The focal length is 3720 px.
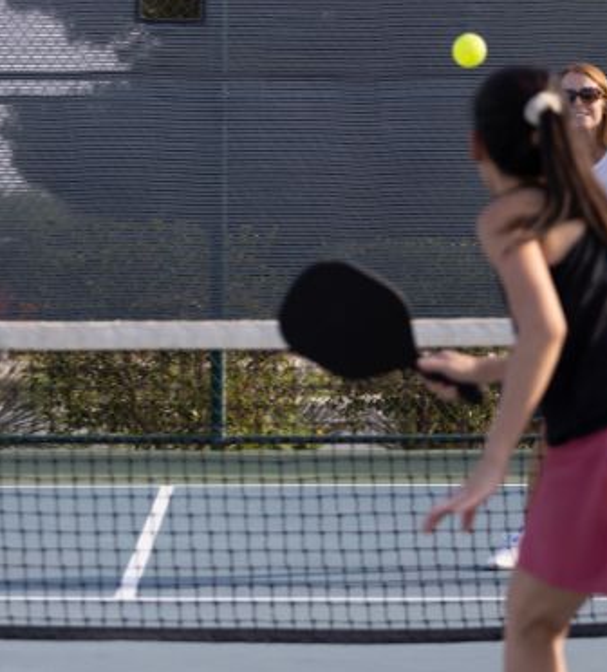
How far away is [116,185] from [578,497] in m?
8.88

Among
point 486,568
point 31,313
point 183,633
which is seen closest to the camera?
point 183,633

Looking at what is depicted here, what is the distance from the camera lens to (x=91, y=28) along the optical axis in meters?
13.9

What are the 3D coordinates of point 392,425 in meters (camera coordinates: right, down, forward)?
(0.33, 0.33, 13.93)

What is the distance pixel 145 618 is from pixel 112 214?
16.5 ft

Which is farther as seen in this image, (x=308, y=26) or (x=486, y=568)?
(x=308, y=26)

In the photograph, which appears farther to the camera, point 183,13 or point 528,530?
point 183,13

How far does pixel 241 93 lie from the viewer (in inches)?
546

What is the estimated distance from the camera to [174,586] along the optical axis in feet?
31.8

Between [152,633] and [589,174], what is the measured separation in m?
3.09

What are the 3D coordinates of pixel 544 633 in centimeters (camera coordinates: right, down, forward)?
(34, 42, 525)

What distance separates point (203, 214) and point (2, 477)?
1279 millimetres

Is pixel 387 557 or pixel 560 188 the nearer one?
pixel 560 188

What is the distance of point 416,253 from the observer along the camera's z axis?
1384cm

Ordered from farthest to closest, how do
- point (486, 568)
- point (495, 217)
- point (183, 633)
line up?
point (486, 568) → point (183, 633) → point (495, 217)

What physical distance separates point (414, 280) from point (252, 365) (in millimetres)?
723

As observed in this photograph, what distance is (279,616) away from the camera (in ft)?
29.6

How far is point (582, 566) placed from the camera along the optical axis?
5.06 m

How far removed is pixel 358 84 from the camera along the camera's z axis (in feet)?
45.5

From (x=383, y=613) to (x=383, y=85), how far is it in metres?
5.03

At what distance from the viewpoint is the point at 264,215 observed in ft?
45.5

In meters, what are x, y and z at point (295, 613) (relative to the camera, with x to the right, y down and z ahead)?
(-0.02, 0.68, 9.13)

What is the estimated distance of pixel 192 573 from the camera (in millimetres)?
9997
